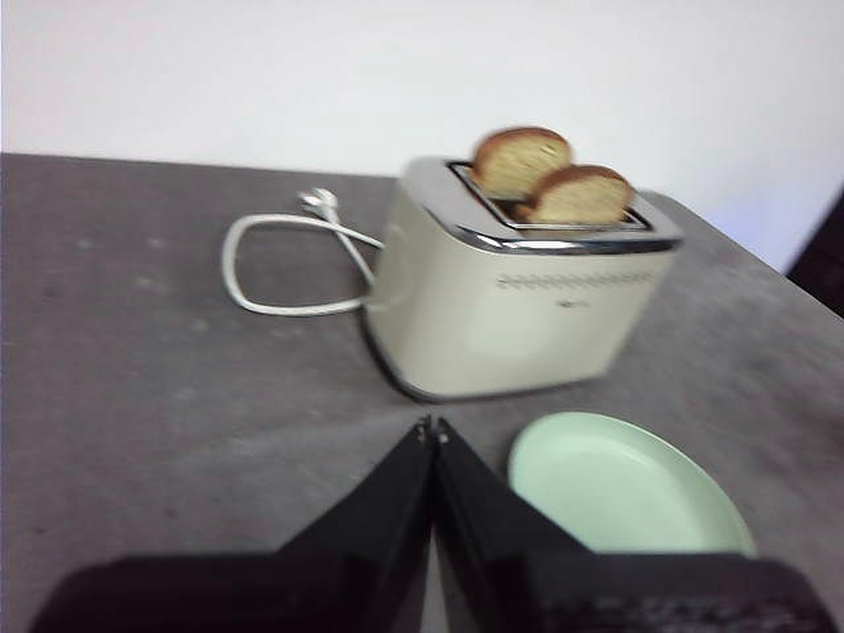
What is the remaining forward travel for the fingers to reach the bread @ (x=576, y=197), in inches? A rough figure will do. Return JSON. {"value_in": 14}
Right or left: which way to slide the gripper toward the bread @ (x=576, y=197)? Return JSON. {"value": "right"}
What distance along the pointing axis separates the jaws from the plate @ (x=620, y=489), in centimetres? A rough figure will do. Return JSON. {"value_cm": 31}
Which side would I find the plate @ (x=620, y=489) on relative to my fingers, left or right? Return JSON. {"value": "right"}
